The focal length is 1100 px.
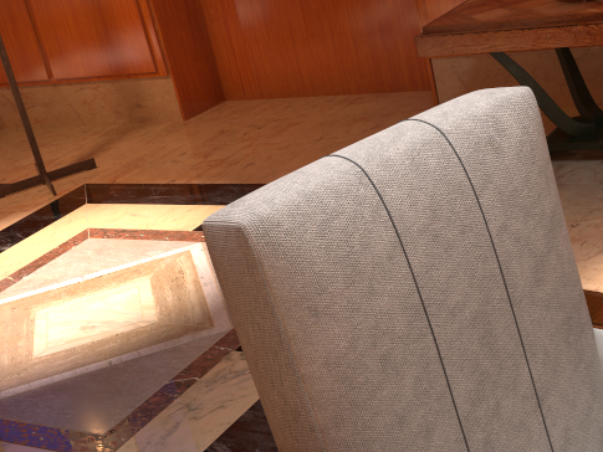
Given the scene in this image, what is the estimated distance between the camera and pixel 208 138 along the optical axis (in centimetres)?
546

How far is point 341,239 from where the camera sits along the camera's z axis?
1.38 meters

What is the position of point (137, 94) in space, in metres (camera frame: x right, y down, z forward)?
(-0.88, -0.70, 6.00)

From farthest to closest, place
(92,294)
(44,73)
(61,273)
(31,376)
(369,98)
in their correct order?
(44,73)
(369,98)
(61,273)
(92,294)
(31,376)

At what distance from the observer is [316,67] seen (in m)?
5.69

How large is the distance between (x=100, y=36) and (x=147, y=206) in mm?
1605

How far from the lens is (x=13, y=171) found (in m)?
5.70

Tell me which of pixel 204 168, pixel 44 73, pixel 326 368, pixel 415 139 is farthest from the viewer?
pixel 44 73

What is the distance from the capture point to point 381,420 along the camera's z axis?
1412 mm

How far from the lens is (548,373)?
1.58 meters

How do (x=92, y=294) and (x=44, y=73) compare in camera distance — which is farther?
(x=44, y=73)

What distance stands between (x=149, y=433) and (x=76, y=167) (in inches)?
107

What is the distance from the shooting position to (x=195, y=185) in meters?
4.78

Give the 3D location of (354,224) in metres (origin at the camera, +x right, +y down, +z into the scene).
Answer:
(0.07, 0.00, 1.39)

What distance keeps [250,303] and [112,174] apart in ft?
13.0

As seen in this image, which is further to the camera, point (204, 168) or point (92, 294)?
point (204, 168)

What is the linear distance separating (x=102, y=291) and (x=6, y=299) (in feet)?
1.28

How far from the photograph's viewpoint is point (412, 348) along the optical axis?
1.43 m

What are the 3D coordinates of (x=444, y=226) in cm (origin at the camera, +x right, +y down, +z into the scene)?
(19, 0, 146)

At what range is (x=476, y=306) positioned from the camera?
4.88 ft

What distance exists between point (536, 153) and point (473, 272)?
0.71 ft

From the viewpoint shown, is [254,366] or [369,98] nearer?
[254,366]

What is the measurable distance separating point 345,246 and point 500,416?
1.17 feet
